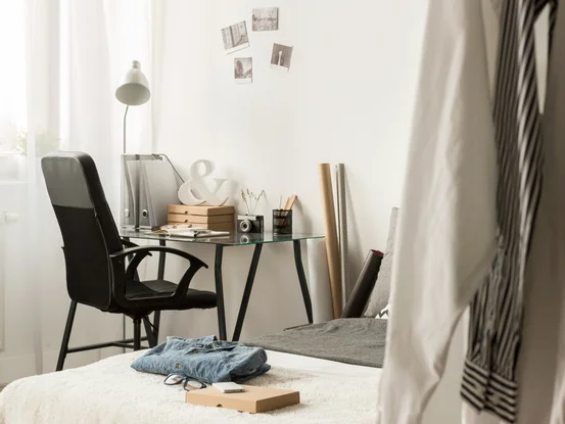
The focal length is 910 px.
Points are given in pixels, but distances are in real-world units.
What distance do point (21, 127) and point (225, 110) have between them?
964 millimetres

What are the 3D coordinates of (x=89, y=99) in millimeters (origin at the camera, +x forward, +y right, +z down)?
(4430, -943, -549)

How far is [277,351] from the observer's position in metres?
2.72

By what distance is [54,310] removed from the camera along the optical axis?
436cm

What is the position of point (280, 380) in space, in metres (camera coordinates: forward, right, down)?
(2.32, -0.01, 0.43)

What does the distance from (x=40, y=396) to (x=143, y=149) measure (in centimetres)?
248

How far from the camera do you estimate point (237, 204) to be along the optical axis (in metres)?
4.41

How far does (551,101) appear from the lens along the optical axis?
0.92 meters

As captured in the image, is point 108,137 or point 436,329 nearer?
point 436,329

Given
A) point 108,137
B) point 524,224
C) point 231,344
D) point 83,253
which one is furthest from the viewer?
point 108,137

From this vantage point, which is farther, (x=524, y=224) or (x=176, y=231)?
(x=176, y=231)

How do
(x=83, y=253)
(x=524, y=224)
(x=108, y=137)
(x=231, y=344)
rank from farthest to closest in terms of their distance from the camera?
(x=108, y=137), (x=83, y=253), (x=231, y=344), (x=524, y=224)

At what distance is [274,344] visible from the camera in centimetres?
279

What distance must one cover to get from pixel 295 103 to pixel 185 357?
2035 mm

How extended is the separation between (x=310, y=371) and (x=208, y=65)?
2.40 meters

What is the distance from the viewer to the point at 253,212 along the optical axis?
14.2ft

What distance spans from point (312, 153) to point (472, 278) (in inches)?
128

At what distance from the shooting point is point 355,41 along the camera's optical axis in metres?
3.93

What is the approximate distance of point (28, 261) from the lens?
4200 mm

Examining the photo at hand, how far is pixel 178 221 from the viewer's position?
4.31 metres

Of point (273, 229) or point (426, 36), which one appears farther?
point (273, 229)

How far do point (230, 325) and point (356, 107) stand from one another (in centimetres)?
126

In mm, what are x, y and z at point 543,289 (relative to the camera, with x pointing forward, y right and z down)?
(922, 265, 79)
